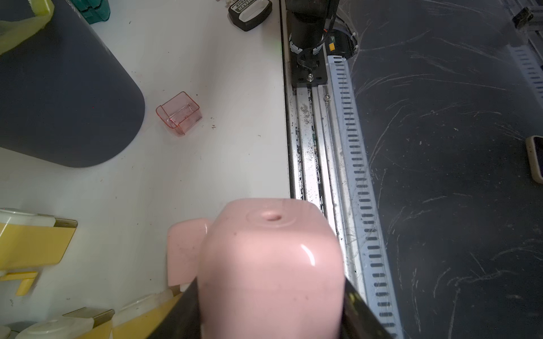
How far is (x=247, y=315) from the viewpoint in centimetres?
6.4

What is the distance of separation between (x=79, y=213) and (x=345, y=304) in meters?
0.416

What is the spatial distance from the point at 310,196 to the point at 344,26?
1.229 feet

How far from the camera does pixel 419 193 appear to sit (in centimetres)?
30.4

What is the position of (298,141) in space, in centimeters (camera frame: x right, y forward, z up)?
(4.9, 34.3, 4.7)

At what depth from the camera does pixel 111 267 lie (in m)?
0.280

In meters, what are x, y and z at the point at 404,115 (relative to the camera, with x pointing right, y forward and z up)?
(0.246, 0.350, 0.092)

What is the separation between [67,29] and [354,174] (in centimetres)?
41.5

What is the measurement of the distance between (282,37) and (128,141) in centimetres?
37.6

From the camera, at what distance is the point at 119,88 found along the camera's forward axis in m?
0.298

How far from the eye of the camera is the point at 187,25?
1.446 feet

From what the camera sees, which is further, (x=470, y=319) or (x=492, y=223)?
(x=492, y=223)

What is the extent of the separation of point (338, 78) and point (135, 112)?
38.9 centimetres

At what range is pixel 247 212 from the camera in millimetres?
76

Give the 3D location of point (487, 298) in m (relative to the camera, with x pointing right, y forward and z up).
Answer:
(0.292, 0.256, -0.165)

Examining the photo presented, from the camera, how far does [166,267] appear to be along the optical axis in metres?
0.278

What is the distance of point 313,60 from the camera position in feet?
1.239

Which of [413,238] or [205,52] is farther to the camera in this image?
[205,52]

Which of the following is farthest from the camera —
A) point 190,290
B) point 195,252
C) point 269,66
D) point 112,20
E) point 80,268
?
point 112,20

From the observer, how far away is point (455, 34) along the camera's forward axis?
1.349 ft

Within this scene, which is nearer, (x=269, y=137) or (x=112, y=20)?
(x=269, y=137)

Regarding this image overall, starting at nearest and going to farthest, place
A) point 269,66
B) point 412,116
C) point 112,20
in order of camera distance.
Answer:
point 412,116 → point 269,66 → point 112,20

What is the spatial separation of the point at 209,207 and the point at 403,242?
0.301 metres
